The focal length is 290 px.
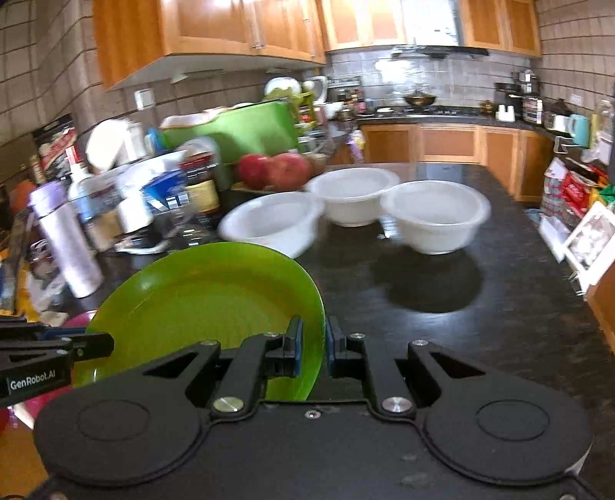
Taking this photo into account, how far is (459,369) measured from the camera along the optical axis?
0.070m

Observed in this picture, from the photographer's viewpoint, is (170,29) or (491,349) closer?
(491,349)

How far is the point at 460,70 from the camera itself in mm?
2172

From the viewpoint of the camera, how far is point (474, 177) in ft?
1.683

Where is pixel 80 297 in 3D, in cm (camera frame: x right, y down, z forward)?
(-39.3, 7.5, 35.8)

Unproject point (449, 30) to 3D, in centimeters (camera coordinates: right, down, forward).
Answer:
(119.5, -196.2, 175.4)

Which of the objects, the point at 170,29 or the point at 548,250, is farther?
the point at 170,29

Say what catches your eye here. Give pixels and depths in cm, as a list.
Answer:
- plate [207,312]: 17.9 cm

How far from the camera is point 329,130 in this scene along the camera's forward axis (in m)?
1.916

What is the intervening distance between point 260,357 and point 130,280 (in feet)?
0.554

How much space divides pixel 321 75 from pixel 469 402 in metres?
3.091

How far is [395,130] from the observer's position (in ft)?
7.320

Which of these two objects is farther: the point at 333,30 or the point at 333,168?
the point at 333,30

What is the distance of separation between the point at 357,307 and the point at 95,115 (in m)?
1.023

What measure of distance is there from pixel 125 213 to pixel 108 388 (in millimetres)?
488

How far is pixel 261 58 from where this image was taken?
1.195m

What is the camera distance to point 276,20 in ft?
3.974

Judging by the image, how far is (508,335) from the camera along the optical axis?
20.7cm
